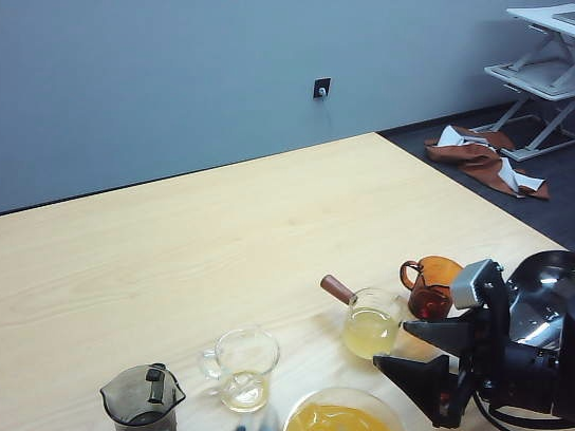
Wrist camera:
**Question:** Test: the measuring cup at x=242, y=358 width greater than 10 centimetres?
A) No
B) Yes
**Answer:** A

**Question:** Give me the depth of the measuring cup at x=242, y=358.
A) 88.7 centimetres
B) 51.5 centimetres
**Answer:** B

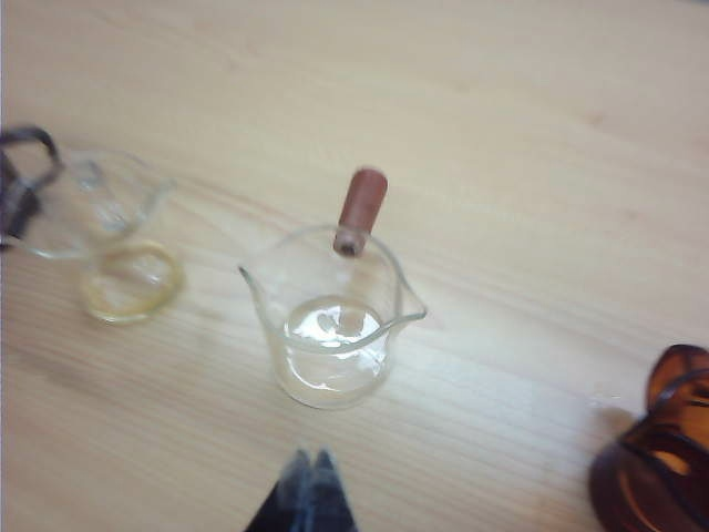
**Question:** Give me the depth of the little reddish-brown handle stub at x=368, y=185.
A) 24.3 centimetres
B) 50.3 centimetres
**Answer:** A

